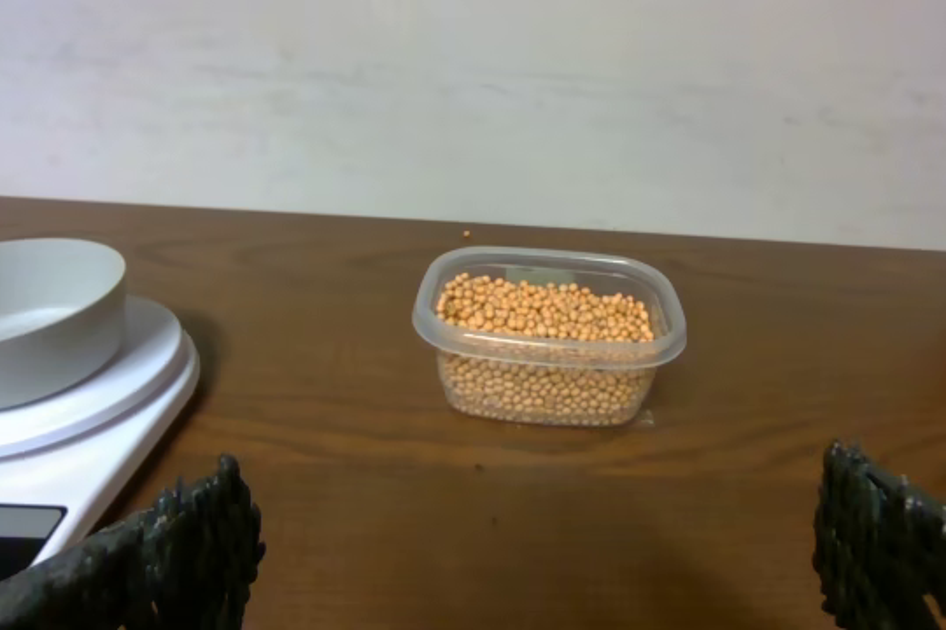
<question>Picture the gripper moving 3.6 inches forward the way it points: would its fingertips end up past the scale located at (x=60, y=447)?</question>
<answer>Nope.</answer>
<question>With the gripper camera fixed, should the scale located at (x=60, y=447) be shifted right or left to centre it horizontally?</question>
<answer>right</answer>
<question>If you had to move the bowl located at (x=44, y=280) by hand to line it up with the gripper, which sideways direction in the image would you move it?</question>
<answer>right</answer>
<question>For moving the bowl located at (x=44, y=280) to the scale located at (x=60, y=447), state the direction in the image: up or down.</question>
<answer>down</answer>
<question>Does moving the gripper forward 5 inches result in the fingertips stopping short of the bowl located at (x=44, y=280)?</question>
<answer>Yep.</answer>
